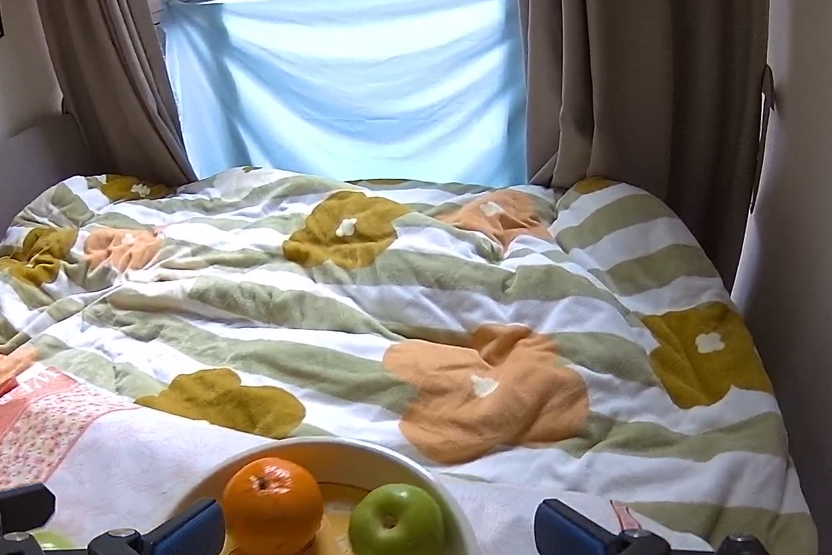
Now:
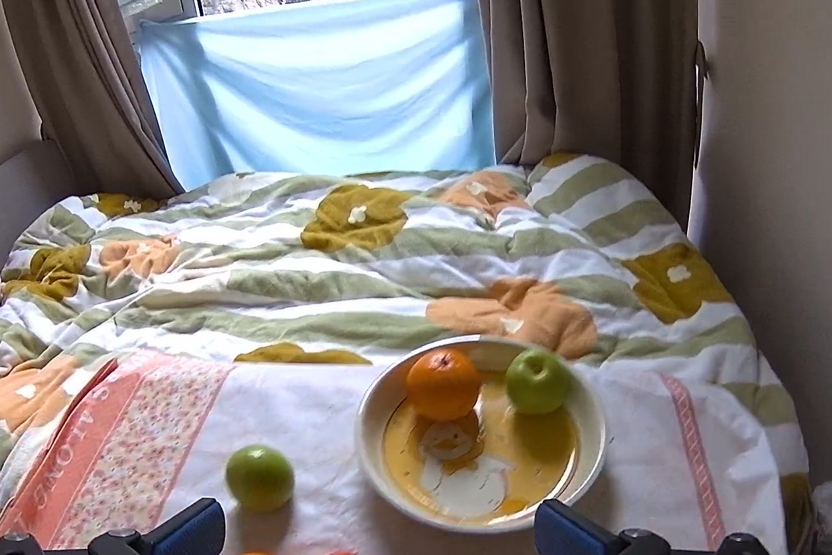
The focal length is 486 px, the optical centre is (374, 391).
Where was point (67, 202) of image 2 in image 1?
[72, 181]
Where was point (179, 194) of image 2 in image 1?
[190, 182]
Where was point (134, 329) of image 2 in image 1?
[97, 327]
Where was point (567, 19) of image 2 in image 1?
[614, 23]
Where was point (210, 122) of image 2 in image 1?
[230, 110]
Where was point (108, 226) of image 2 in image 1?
[108, 210]
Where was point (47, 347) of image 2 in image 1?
[17, 333]
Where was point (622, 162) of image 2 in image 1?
[665, 197]
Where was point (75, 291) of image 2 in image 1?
[54, 278]
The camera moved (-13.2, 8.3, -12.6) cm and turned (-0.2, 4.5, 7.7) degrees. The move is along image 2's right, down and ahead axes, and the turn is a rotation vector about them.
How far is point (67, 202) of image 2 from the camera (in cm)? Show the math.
Match in image 1: (72, 181)
Lens distortion: too large to triangulate
Depth by eye ~ 122.7 cm
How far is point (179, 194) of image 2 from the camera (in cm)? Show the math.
Match in image 1: (190, 182)
Lens distortion: too large to triangulate
Depth by eye ~ 153.7 cm
